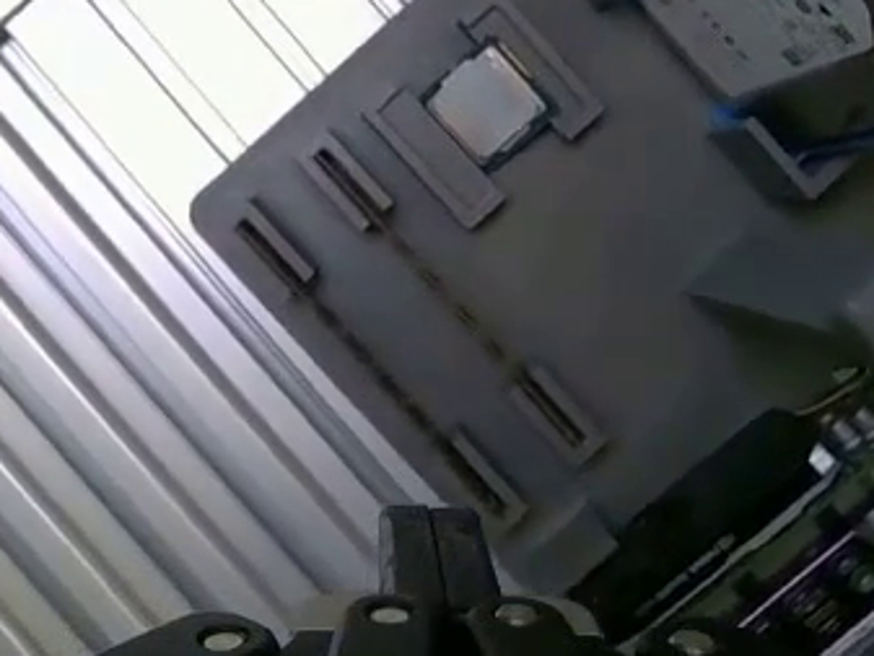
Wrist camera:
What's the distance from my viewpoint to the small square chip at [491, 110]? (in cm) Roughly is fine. 36 cm
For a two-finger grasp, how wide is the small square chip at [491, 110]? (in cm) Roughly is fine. 3 cm
